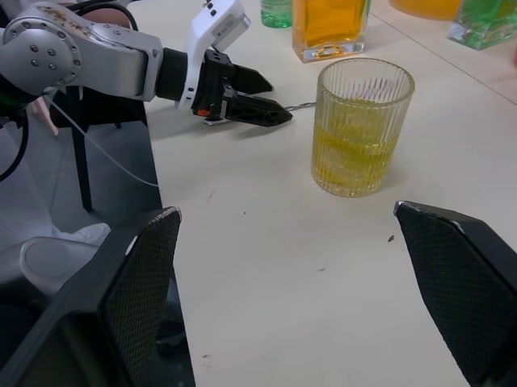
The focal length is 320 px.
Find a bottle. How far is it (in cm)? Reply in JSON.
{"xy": [329, 27], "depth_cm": 42.2}
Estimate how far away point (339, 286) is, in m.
0.22
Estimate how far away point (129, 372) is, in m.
0.07
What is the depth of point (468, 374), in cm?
7.2
